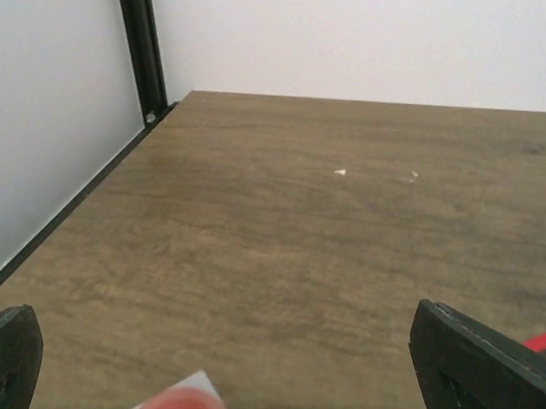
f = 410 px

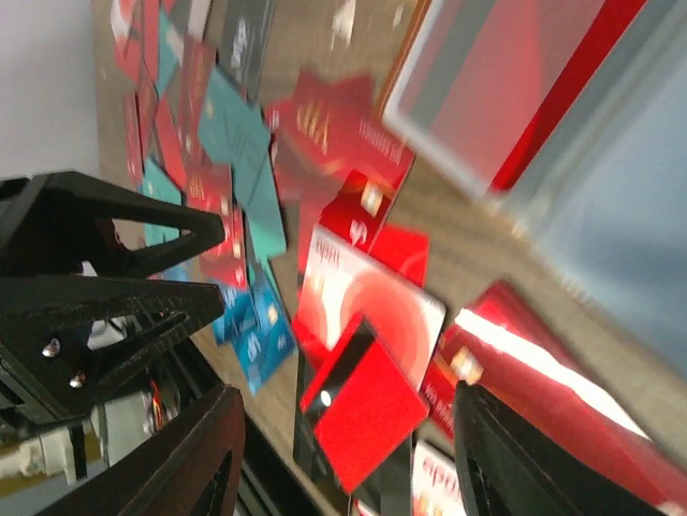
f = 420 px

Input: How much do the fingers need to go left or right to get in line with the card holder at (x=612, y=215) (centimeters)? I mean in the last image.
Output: It comes to 6.9 cm to the right.
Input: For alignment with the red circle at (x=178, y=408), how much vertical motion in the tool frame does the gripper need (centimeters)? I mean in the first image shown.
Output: About 11.8 cm down.
